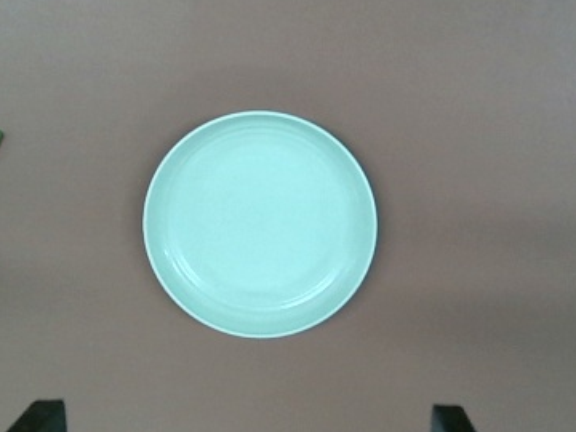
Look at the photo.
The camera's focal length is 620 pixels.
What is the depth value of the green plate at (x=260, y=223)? The camera is 0.547 m from the green plate at (x=260, y=223).
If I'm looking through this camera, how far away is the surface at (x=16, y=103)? Roughly 0.533 m.
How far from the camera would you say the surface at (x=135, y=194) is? Estimated at 0.549 m.
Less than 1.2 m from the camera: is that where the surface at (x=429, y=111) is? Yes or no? Yes
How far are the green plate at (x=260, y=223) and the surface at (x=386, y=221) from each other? roughly 0.112 m
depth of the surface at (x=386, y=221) The depth is 0.549 m.
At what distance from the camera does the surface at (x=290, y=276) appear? About 0.556 m from the camera.
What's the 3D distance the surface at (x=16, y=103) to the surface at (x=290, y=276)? Straight line: 0.282 m.
